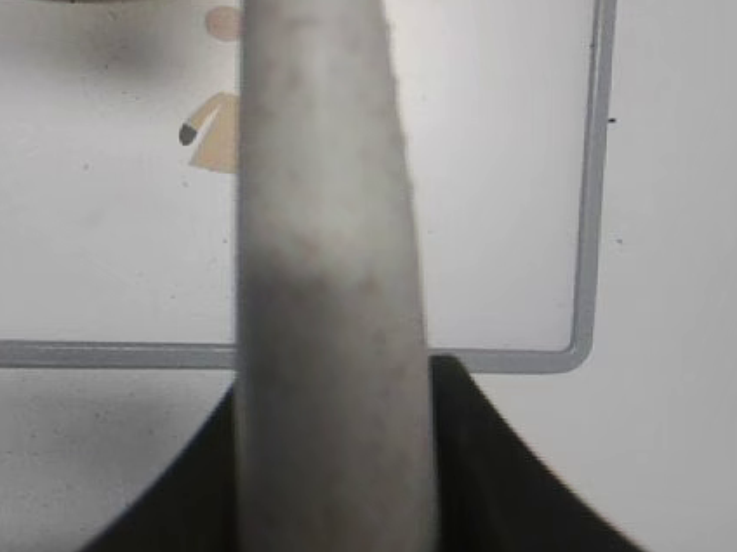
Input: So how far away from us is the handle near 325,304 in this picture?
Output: 75 mm.
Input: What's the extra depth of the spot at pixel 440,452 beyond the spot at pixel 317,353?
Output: 21 mm.
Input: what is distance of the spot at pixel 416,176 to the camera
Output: 279 mm.
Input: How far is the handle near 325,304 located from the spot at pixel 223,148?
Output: 202 mm.
